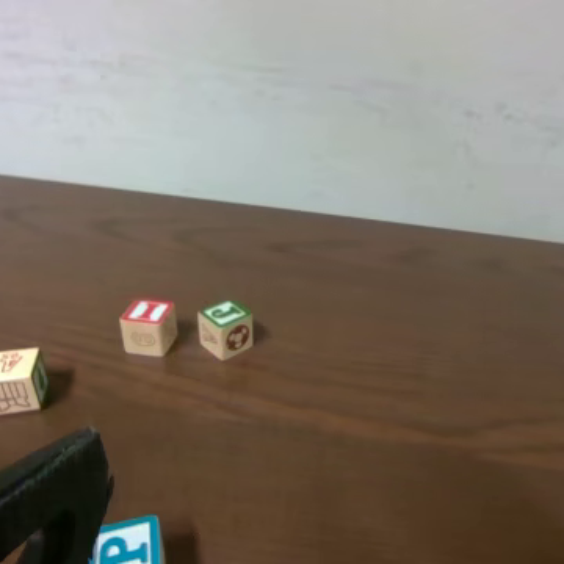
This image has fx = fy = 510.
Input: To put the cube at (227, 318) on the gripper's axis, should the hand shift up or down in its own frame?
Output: down
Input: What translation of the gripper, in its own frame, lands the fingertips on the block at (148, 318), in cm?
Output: left 14.4, then down 10.6, then forward 24.7
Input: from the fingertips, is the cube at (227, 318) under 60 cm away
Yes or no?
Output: yes
